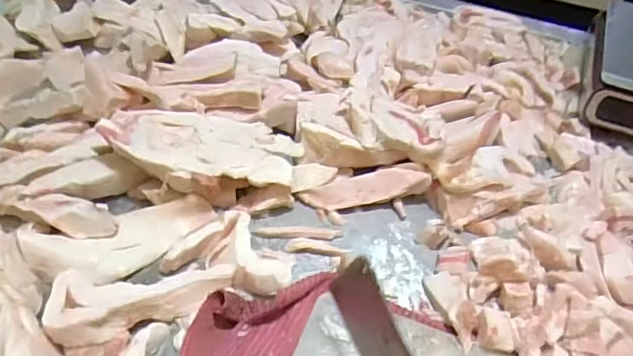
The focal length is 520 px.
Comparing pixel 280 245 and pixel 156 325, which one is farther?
pixel 280 245

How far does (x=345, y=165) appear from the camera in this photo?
2.264 feet

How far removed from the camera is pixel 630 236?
0.665 metres

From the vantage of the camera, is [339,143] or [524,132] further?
[524,132]

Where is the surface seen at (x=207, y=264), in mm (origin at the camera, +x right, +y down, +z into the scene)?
(-126, 99, 594)

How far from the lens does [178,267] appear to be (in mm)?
591

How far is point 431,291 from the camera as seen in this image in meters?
0.598

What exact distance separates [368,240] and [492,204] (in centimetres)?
16.4

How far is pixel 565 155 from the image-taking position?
2.448ft

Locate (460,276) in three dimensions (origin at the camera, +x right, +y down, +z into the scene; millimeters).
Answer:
(168, 115, 601)

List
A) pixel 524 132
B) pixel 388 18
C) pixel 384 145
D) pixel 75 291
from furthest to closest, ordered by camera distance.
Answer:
1. pixel 388 18
2. pixel 524 132
3. pixel 384 145
4. pixel 75 291

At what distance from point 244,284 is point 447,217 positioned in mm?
272

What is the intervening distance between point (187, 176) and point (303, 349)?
0.234 meters

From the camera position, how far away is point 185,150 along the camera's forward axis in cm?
62.3

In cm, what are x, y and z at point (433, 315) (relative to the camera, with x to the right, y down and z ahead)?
(13.0, 15.4, 57.5)

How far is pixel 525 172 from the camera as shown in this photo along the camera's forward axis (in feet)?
2.286

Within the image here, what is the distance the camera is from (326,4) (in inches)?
35.48

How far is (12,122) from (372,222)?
0.512 m

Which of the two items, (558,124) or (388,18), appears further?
(388,18)

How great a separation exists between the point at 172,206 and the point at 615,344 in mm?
512

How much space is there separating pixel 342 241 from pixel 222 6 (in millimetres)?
464

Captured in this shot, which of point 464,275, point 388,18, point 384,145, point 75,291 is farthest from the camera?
point 388,18

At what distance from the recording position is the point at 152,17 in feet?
2.783
